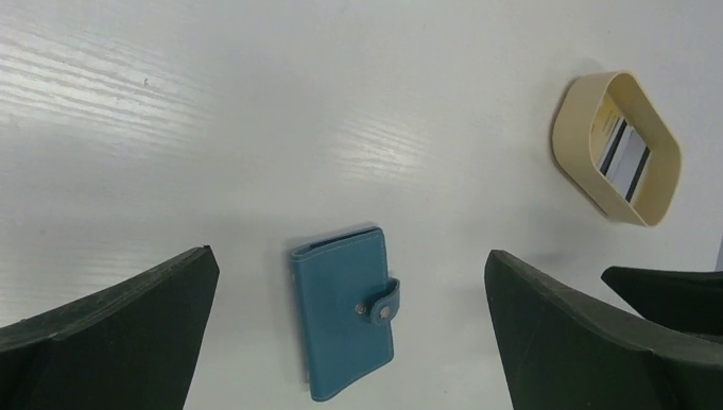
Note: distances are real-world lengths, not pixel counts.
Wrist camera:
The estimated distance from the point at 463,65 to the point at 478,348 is 9.9in.
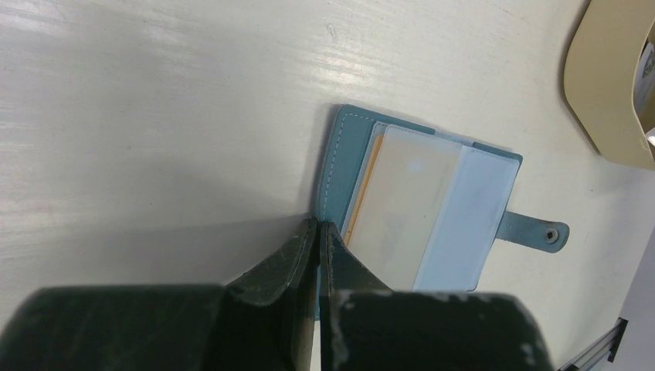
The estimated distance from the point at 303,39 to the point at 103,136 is 3.0in.
